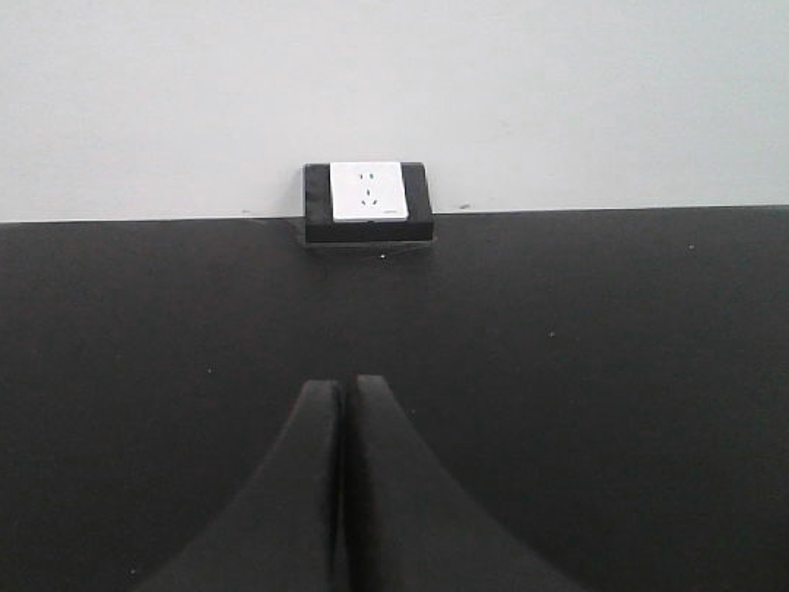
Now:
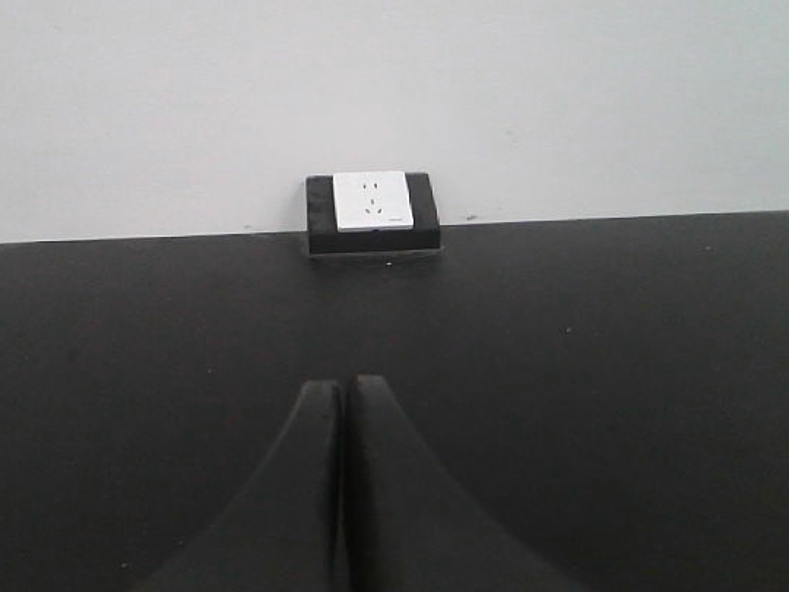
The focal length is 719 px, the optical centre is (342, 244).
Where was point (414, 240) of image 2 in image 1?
[407, 232]
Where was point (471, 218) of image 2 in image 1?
[464, 207]
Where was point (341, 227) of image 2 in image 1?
[337, 218]
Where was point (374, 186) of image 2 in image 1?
[370, 177]
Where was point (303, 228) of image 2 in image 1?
[299, 215]
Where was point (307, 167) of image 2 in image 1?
[305, 154]
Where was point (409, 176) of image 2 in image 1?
[405, 166]
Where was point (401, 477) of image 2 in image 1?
on the gripper
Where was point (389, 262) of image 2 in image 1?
[383, 254]
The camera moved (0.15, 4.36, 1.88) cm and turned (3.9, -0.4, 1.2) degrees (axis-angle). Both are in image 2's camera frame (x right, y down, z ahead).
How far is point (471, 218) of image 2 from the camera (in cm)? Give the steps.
In image 1: (464, 207)
Lens distortion: small
With the camera's turn undone = (464, 207) rotated by (-3.9, 0.4, -1.2) degrees = (469, 253)
Parallax in y = 253 - 218 = 35 px
Pixels from centre = 253 - 244 = 9 px
Depth = (focal length × move down - pixels from centre × move ahead) / parallax = (719 × 4.36 - 9 × 1.88) / 35 = (3134.84 - 16.92) / 35 = 3117.92 / 35 = 89.1 cm
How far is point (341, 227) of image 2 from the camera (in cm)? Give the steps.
In image 1: (337, 218)
Lens distortion: small
With the camera's turn undone = (337, 218) rotated by (-3.9, 0.4, -1.2) degrees = (342, 267)
Parallax in y = 267 - 227 = 40 px
Pixels from centre = 267 - 244 = 23 px
Depth = (focal length × move down - pixels from centre × move ahead) / parallax = (719 × 4.36 - 23 × 1.88) / 40 = (3134.84 - 43.24) / 40 = 3091.6 / 40 = 77.3 cm
